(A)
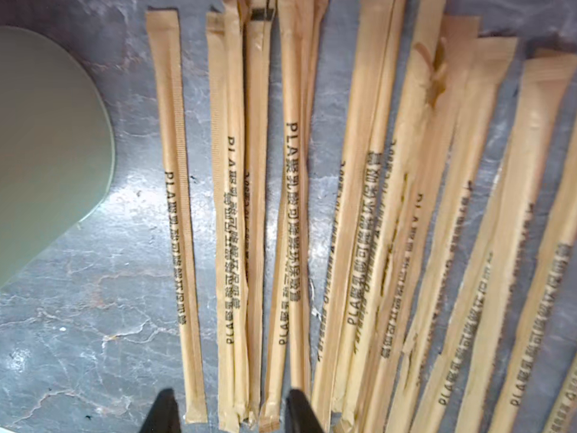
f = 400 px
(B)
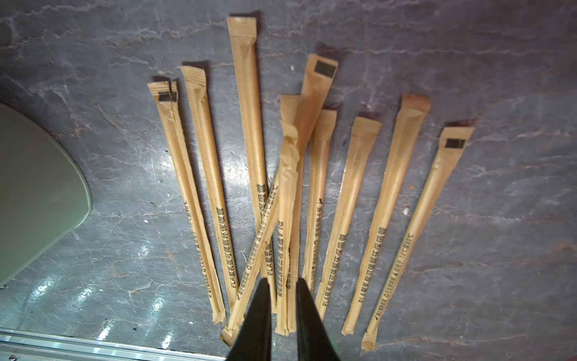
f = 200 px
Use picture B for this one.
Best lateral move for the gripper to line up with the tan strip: left.
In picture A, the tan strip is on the left.
